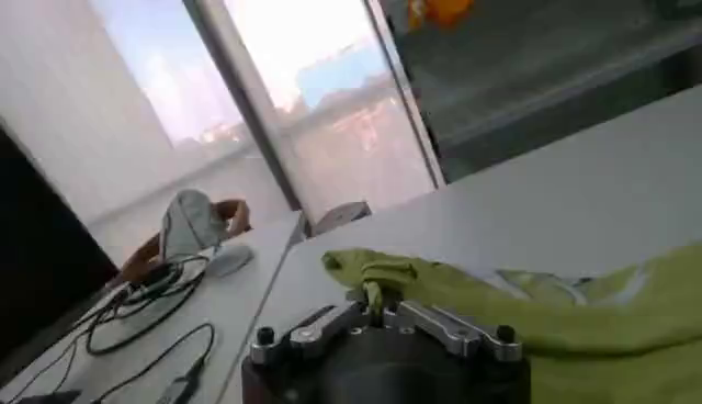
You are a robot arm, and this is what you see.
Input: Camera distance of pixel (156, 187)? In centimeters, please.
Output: About 189.8 cm.
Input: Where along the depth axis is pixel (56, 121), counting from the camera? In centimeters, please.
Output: Approximately 178.6 cm.
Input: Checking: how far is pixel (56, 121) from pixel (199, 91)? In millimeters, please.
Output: I'd say 764 mm.
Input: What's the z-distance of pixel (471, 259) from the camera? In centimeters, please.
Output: Looks like 40.9 cm.
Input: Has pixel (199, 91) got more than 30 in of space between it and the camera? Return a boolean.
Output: True
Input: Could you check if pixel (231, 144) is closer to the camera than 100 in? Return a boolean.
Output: True
